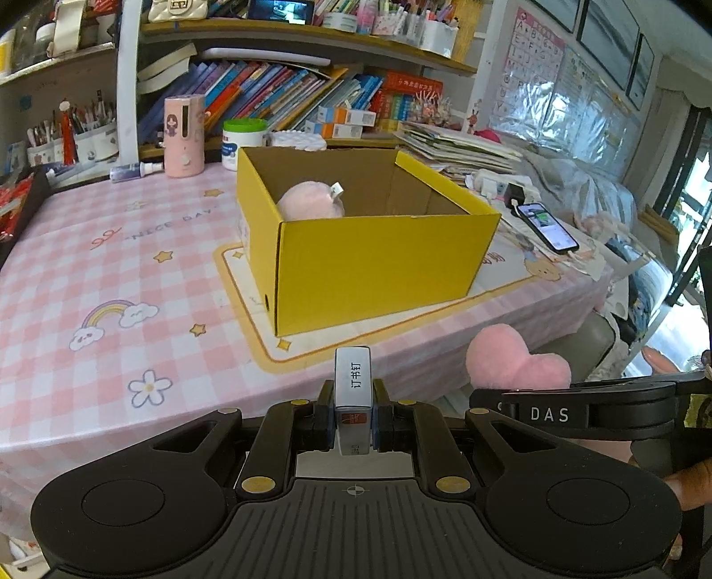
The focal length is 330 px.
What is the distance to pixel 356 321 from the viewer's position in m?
0.34

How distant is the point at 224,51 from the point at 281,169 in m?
0.43

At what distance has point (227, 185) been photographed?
553 mm

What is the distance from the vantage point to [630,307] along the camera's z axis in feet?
3.80

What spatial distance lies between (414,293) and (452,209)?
5.12 inches

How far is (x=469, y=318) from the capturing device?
1.250ft

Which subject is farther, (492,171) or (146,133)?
(492,171)

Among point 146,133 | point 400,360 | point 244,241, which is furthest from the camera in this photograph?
point 146,133

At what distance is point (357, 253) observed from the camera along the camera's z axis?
27.9 centimetres

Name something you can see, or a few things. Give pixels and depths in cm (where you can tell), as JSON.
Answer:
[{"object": "pale pink plush", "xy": [312, 203], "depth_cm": 31.7}, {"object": "open yellow cardboard box", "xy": [370, 263], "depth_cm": 29.2}, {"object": "small grey staple box", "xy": [353, 392], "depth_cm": 11.9}, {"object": "green-lidded tub", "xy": [243, 140]}, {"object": "phone", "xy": [545, 225], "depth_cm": 62.9}, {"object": "pink checked table", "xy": [111, 276], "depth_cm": 32.0}]

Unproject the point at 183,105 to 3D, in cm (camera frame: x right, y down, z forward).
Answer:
(-31.8, -36.8, 46.5)

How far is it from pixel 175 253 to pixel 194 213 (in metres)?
0.12

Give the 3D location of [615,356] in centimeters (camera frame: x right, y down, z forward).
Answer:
(81.5, 15.5, 81.3)

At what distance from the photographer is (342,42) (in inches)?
25.26

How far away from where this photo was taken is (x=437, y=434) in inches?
3.14

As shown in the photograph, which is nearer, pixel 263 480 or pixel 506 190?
pixel 263 480

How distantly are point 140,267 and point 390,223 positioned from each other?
0.989ft

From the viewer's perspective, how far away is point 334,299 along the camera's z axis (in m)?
0.30
